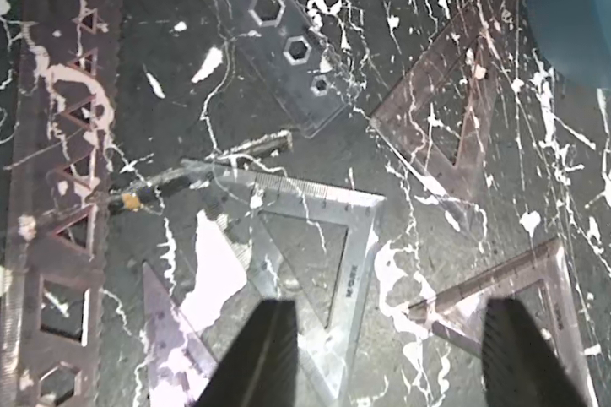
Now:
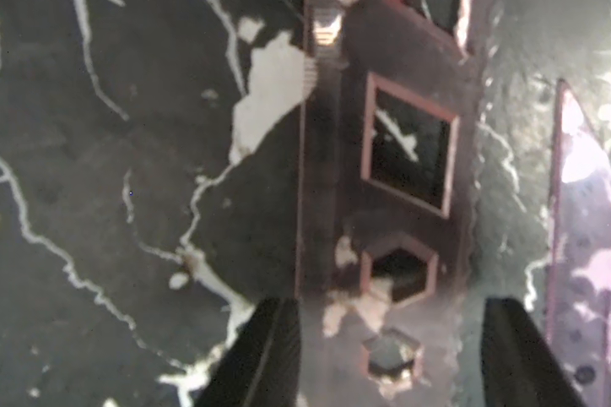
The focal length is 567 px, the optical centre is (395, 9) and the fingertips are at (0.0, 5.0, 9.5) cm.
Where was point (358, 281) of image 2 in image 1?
[34, 397]
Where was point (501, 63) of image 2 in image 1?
[111, 257]
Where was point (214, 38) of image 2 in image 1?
out of view
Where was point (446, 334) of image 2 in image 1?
out of view
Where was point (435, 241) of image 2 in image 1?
[79, 361]
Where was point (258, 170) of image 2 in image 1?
out of view
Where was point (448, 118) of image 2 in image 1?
[84, 290]
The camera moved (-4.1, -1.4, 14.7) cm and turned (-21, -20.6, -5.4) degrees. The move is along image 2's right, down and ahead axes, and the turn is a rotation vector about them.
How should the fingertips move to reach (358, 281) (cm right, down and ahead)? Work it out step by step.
Same point in image 1: (34, 397)
Lens distortion: small, but non-square pixels can throw off triangulation
Estimated depth ≈ 10.3 cm
Right of the camera ≈ -0.7 cm
Down from the camera ≈ 4.6 cm
Offset = (right, down, depth) − fingertips = (-0.7, 4.6, 10.3) − (0.0, 5.0, 9.5) = (-0.7, -0.4, 0.8) cm
Between the fingers? maybe
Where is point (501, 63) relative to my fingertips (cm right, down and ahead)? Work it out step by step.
Same point in image 1: (111, 257)
Lens distortion: small
Without the rotation = (111, 257) rotated by (21, 20.6, 5.4) degrees = (339, 7)
Parallax in x = 339 − 501 = -162 px
Pixels from centre = 339 − 395 = -56 px
Depth = (focal length × move right − pixels from centre × move ahead) ÷ parallax = (567 × (-4.1) − (-56) × 14.7) ÷ (-162) = (-2324.7 − (-823.2)) ÷ (-162) = -1501.5 ÷ (-162) = 9.3 cm
Right of the camera = (x − centre x) × depth ÷ focal length = (501 − 395) × 9.3 ÷ 567 = 1.7 cm
Down from the camera = (y − centre y) × depth ÷ focal length = (63 − 9) × 9.3 ÷ 567 = 0.9 cm
Offset = (right, down, depth) − fingertips = (1.7, 0.9, 9.3) − (0.0, 5.0, 9.5) = (1.7, -4.1, -0.2) cm
Between the fingers? no
